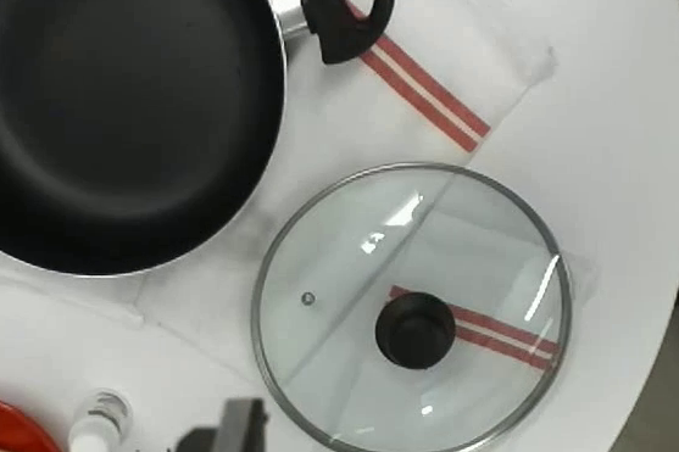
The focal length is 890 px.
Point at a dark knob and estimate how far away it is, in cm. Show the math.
Location: (415, 327)
Edges: (379, 316), (451, 344)
Apparent span = sqrt((451 - 379)^2 + (344 - 316)^2) = 77 px
True span: about 5.9 cm
Depth = focal length * true span / apparent span = 890 * 5.9 / 77 = 68.2 cm
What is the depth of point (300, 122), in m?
0.656
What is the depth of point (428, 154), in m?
0.666
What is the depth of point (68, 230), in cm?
65.6
